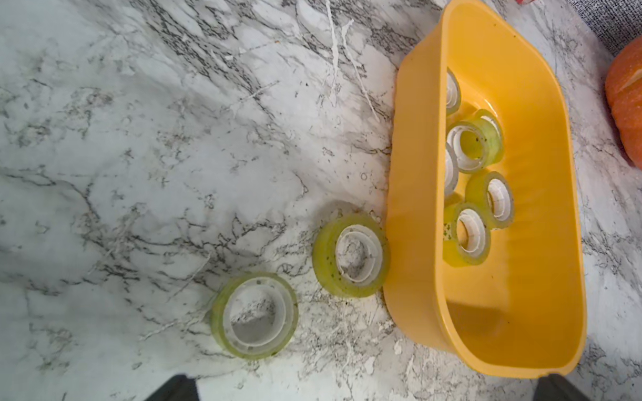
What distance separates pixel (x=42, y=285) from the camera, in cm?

15.5 cm

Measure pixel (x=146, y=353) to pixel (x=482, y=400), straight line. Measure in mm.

236 mm

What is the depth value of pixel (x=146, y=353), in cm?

16.8 cm

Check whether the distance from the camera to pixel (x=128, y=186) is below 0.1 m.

no

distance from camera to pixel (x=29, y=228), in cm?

15.7 cm

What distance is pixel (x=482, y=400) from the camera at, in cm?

26.3 cm

